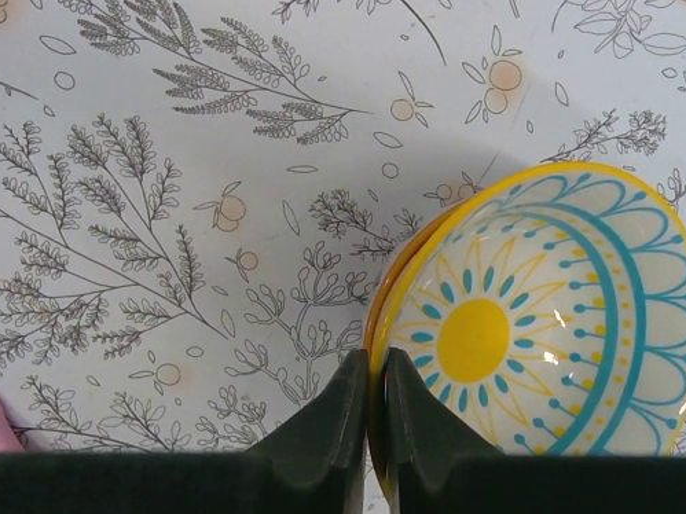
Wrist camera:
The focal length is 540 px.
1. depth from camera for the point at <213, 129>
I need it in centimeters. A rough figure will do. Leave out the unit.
20
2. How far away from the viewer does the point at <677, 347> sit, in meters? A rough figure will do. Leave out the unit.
0.17
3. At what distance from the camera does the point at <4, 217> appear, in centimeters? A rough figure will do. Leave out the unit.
20
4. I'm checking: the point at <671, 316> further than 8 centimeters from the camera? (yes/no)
yes
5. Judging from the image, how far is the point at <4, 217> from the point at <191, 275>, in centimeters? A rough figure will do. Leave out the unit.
7
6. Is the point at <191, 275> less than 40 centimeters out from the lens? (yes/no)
yes
